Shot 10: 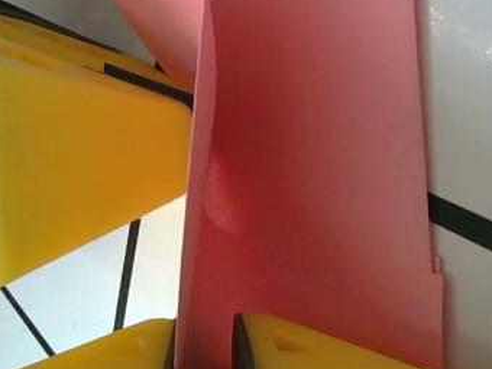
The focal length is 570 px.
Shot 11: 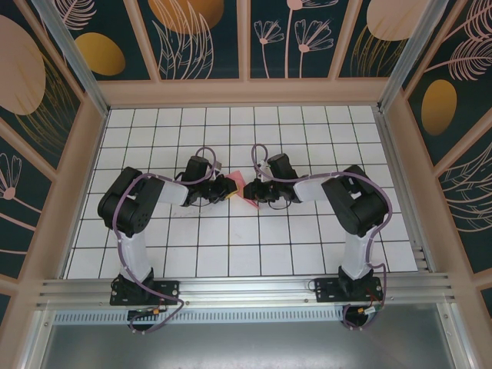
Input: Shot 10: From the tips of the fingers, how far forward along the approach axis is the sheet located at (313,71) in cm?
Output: 2.2 centimeters
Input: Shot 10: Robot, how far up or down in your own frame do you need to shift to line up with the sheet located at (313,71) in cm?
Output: 3.9 centimeters up
